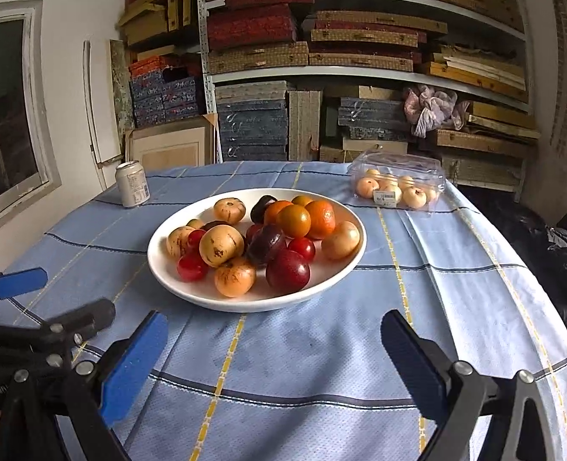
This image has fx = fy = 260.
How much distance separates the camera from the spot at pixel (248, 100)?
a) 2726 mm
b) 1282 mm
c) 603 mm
b)
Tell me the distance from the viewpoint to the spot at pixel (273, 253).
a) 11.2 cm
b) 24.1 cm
b)
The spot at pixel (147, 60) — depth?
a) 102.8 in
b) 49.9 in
b)
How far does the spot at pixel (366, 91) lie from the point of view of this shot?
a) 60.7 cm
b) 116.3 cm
b)
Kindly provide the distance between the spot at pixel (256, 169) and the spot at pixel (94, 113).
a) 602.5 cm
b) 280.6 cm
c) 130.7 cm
c)
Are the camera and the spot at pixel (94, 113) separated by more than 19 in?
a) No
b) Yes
b)
